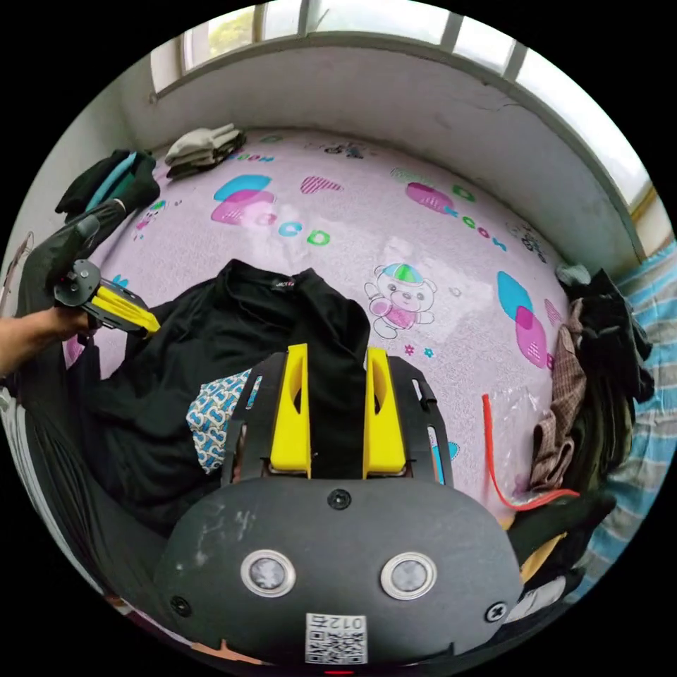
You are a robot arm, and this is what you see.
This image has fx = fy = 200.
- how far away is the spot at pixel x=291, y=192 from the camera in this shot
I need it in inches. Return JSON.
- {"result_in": 14.7}
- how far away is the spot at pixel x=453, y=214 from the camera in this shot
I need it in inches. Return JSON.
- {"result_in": 15.9}
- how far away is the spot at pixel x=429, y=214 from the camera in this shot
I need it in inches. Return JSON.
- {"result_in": 15.3}
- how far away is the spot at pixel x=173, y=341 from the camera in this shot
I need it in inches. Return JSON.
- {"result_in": 9.2}
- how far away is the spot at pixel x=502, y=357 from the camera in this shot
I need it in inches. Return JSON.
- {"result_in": 11.8}
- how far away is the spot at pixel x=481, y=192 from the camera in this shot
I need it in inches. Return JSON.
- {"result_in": 19.2}
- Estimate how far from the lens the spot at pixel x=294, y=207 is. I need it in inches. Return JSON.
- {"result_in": 14.0}
